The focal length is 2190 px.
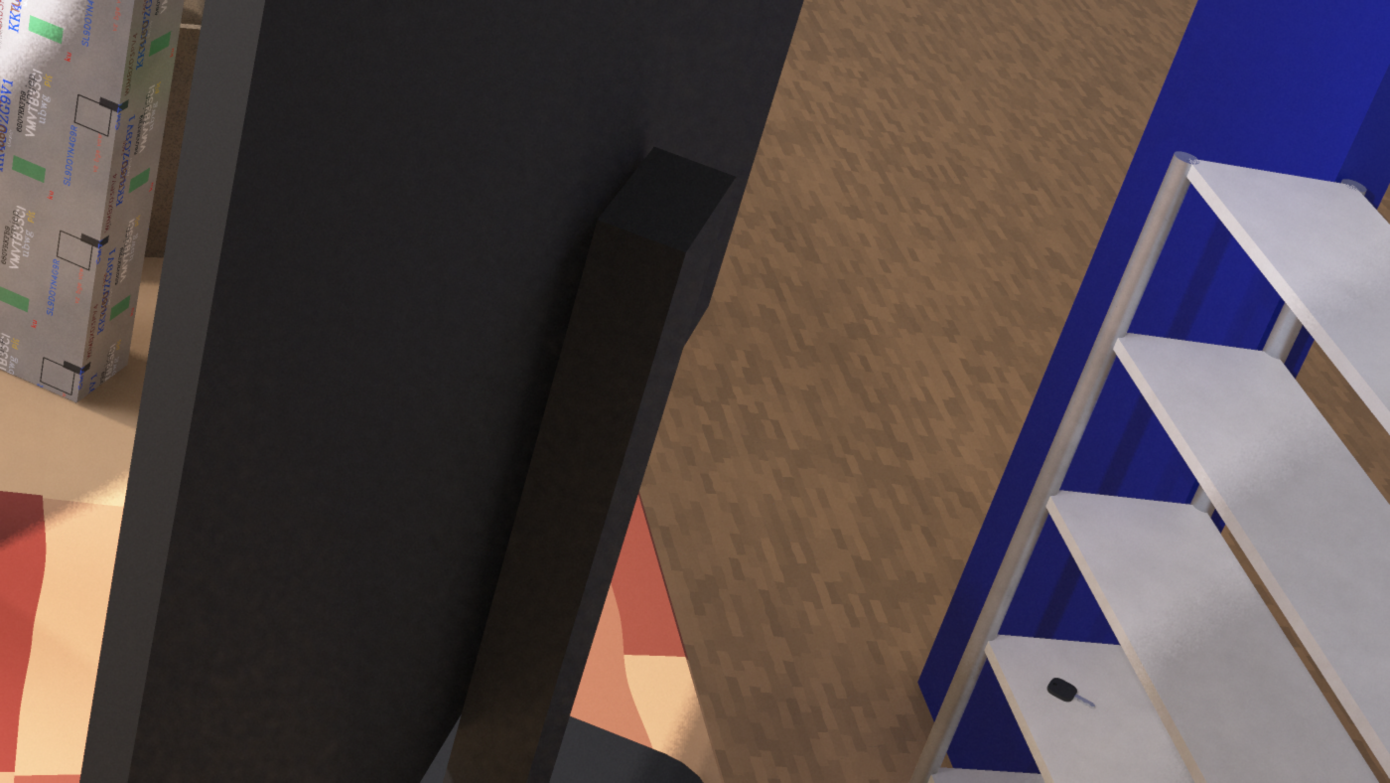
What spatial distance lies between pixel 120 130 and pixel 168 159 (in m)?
0.151

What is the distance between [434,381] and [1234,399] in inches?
56.75

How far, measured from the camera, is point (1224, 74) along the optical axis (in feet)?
6.647

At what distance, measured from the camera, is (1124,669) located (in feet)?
6.697

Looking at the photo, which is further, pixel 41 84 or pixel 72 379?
pixel 72 379

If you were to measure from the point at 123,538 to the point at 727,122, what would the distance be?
46.9cm

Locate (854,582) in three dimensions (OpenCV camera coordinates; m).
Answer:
(0.194, 0.233, 2.665)

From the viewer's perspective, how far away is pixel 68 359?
917 mm

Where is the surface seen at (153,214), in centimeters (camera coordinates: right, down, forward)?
(-25.4, -8.3, 102.7)

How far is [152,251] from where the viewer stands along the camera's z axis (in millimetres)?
1039

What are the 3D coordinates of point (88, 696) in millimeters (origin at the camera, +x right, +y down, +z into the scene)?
(-216, 109, 781)

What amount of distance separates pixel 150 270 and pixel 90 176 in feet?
0.527

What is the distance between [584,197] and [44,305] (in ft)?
1.413

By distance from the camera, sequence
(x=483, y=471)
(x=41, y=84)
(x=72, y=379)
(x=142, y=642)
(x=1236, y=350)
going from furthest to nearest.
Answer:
(x=1236, y=350), (x=72, y=379), (x=41, y=84), (x=483, y=471), (x=142, y=642)

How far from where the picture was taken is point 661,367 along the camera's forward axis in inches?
24.14

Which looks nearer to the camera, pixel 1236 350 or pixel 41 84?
pixel 41 84

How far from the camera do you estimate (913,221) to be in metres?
3.585

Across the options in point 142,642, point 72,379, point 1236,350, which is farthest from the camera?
point 1236,350

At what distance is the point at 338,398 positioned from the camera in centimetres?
38.9

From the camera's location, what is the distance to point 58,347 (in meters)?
0.916

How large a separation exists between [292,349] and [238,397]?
0.020m

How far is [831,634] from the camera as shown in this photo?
256.3 centimetres

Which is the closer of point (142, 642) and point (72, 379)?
point (142, 642)
